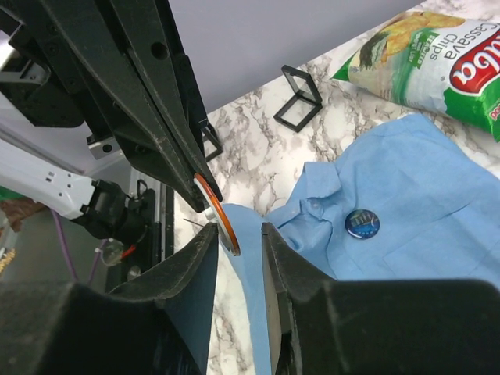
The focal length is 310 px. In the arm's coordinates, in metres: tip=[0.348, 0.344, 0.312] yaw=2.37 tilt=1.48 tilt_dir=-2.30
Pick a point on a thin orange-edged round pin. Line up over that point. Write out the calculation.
Thin orange-edged round pin: pixel (207, 191)
Spot straight below the gripper: (239, 229)
Error right in the image: about -0.008 m
Error up in the image: about 0.012 m
Image right, in the arm's axes = (cos(yaw), sin(yaw)) = (cos(2.37), sin(2.37)) = (-0.717, 0.697)
Image up, in the arm's axes = (-sin(yaw), cos(yaw)) = (-0.697, -0.717)
Move = error right * image right + error up * image up = -0.008 * (-0.717, 0.697) + 0.012 * (-0.697, -0.717) = (-0.003, -0.014) m
Target = tip + move = (0.348, 0.344) + (-0.003, -0.014) = (0.345, 0.330) m
Distance to move = sqrt((-0.003)^2 + (-0.014)^2) = 0.014 m
Lined up already (within 0.02 m)? 0.014 < 0.02, so yes
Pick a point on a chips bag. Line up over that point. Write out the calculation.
Chips bag: pixel (431, 62)
Spot straight below the gripper: (239, 229)
Error right in the image: about 0.183 m
Error up in the image: about 0.304 m
Image right, in the arm's axes = (cos(yaw), sin(yaw)) = (cos(2.37), sin(2.37)) = (-0.717, 0.697)
Image up, in the arm's axes = (-sin(yaw), cos(yaw)) = (-0.697, -0.717)
Move = error right * image right + error up * image up = 0.183 * (-0.717, 0.697) + 0.304 * (-0.697, -0.717) = (-0.343, -0.090) m
Target = tip + move = (0.348, 0.344) + (-0.343, -0.090) = (0.005, 0.254) m
Distance to move = sqrt((-0.343)^2 + (-0.090)^2) = 0.355 m
Lined up already (within 0.02 m)? 0.355 >= 0.02, so no
